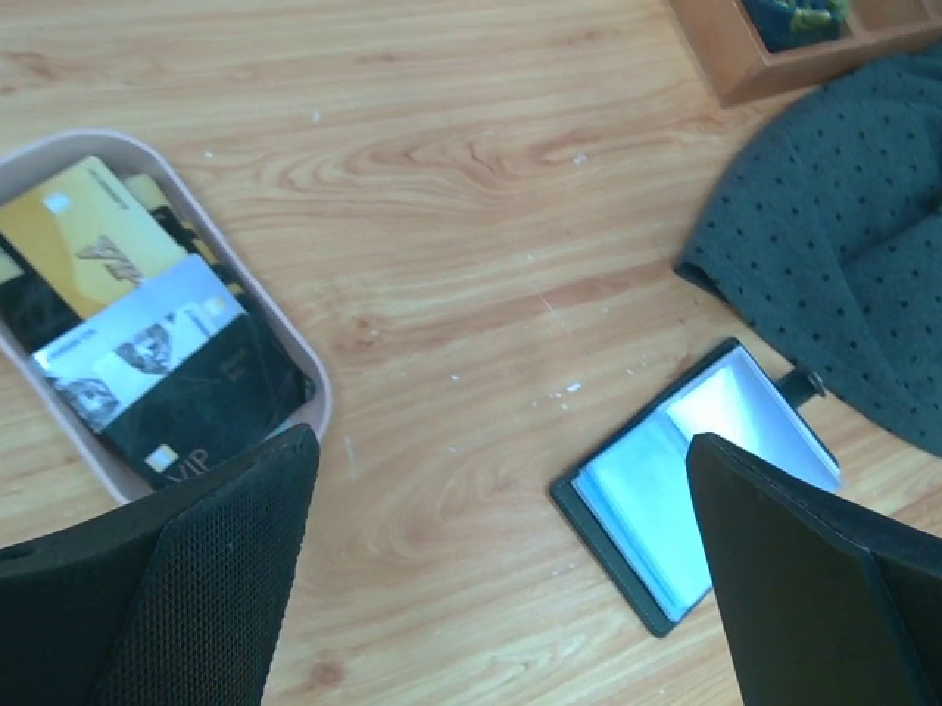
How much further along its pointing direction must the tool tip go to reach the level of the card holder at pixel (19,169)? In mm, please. Close to 174 millimeters.
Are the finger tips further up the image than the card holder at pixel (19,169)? No.
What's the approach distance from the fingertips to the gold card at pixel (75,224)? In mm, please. About 154 millimeters.
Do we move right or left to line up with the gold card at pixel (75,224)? The gold card at pixel (75,224)? left.
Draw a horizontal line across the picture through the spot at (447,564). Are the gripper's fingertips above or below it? In the picture, the gripper's fingertips are above the spot at (447,564).
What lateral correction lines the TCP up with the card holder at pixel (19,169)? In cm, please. 23.3 centimeters to the left, roughly.
